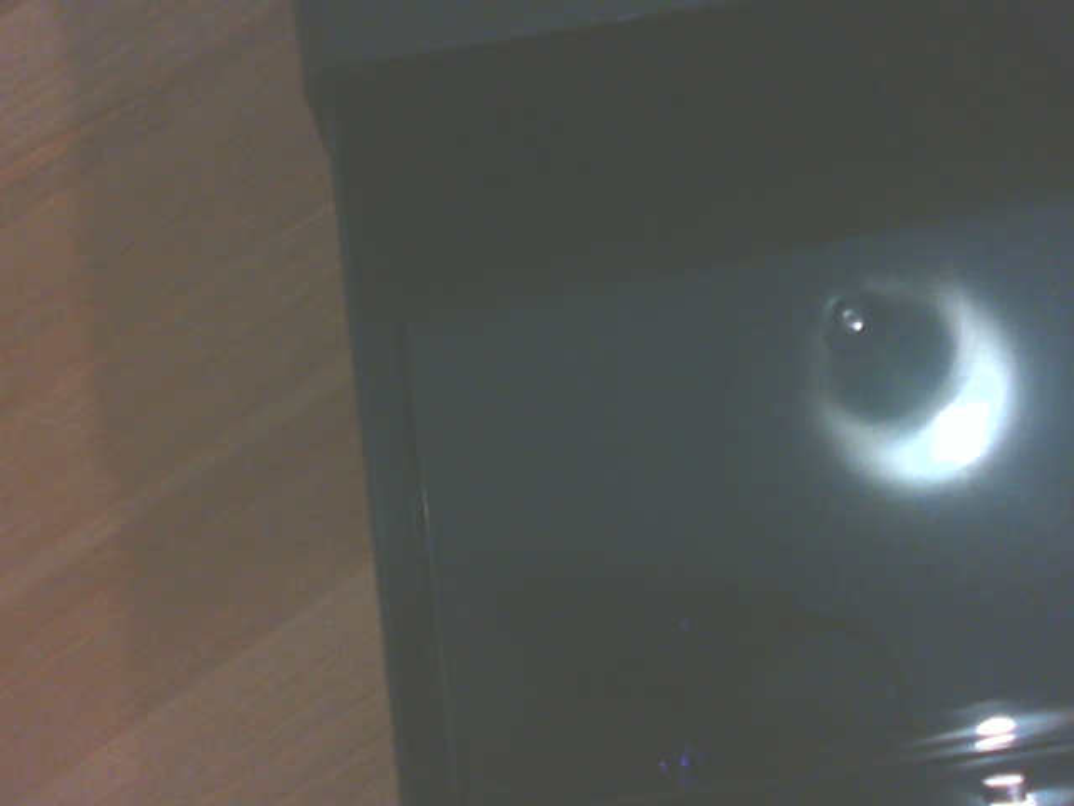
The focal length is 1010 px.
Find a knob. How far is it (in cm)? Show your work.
Position in the image: (886, 346)
Edges: (881, 291), (902, 418)
Size in pixels = √((902 − 881)² + (418 − 291)²) = 129 px
True size ≈ 3.6 cm
Depth = focal length × true size / size in pixels = 1010 × 3.6 / 129 = 28.2 cm
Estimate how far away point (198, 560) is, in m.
0.27
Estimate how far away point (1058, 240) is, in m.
0.28
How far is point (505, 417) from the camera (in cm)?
27.6
